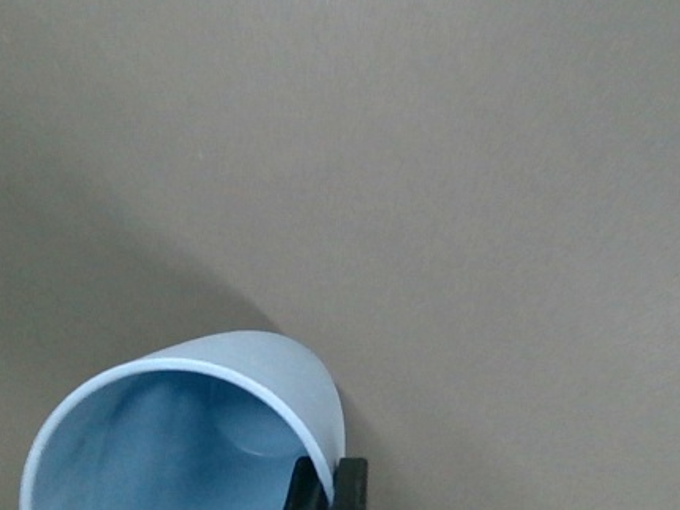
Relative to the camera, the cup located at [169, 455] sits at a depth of 21.6 centimeters.
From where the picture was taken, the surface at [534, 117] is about 26.2 centimeters away.
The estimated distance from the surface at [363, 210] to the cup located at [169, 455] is 12.7 centimeters.
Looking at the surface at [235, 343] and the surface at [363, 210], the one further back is the surface at [363, 210].
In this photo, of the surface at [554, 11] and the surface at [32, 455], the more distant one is the surface at [554, 11].
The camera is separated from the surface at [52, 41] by 27.9 centimeters.
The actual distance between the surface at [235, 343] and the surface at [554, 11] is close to 19.0 centimeters.
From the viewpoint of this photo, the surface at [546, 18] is 26.0 centimeters away.
